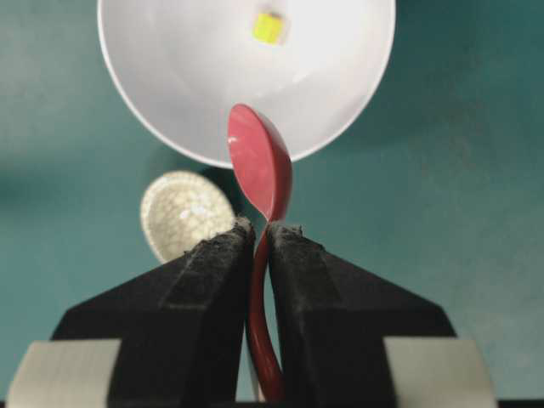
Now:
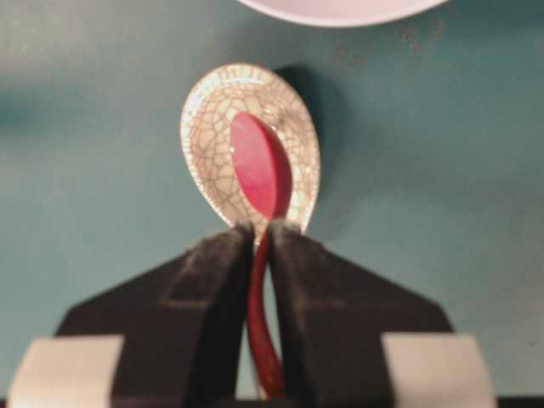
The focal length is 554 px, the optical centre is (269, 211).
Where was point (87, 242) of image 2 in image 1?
[71, 285]
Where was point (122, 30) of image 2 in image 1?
[94, 135]
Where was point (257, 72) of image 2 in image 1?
[194, 177]
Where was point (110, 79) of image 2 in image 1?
[86, 169]
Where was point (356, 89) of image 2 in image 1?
hidden
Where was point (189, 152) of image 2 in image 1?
[148, 228]
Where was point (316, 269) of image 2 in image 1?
on the gripper
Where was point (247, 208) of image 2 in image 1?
hidden
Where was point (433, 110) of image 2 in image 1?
[319, 195]
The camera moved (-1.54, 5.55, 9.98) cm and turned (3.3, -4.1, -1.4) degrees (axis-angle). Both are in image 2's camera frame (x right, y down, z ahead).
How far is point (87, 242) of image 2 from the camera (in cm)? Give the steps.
In image 1: (71, 285)
Lens distortion: small
Corrected for the turn = (71, 285) rotated by (-3.3, 4.1, 1.4) degrees = (111, 311)
Shift in y = 311 - 242 = 69 px
Pixels from centre = 311 - 211 = 100 px
Depth = (focal length · move down - pixels from centre · move ahead) / shift = (554 · 5.55 - 100 · 9.98) / 69 = (3074.7 - 998) / 69 = 2076.7 / 69 = 30.1 cm
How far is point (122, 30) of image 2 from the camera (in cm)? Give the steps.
In image 1: (94, 135)
Lens distortion: small
Corrected for the turn = (94, 135) rotated by (-3.3, 4.1, 1.4) degrees = (139, 165)
Shift in y = 165 - 30 = 135 px
Pixels from centre = 165 - 211 = -46 px
Depth = (focal length · move down - pixels from centre · move ahead) / shift = (554 · 5.55 - (-46) · 9.98) / 135 = (3074.7 - (-459.08)) / 135 = 3533.78 / 135 = 26.2 cm
